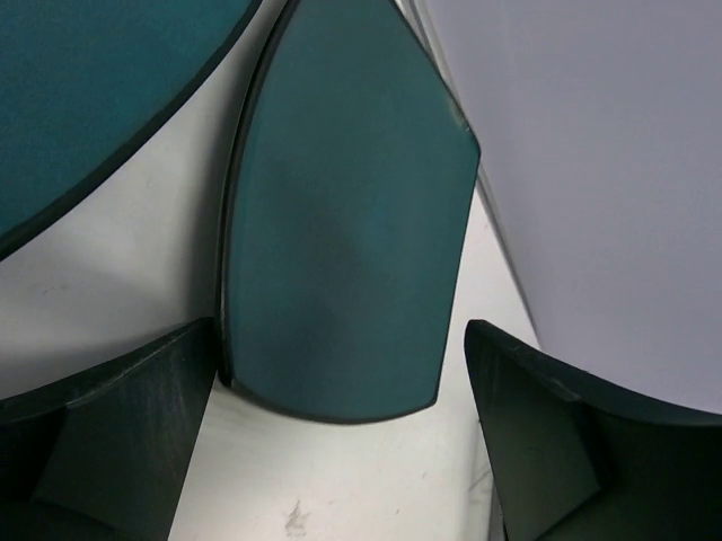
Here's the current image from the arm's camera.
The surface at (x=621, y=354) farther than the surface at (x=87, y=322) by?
0.511 meters.
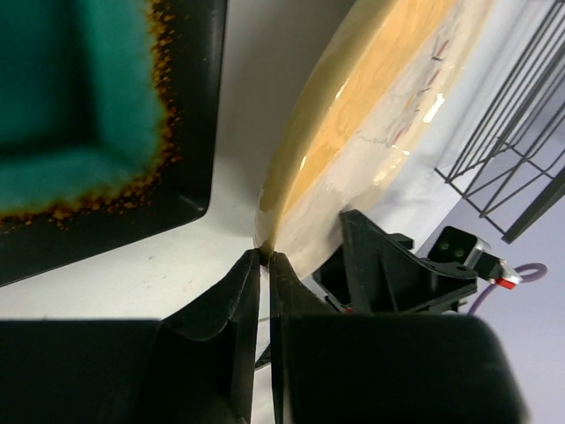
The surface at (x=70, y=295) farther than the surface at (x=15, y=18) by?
0.089 meters.
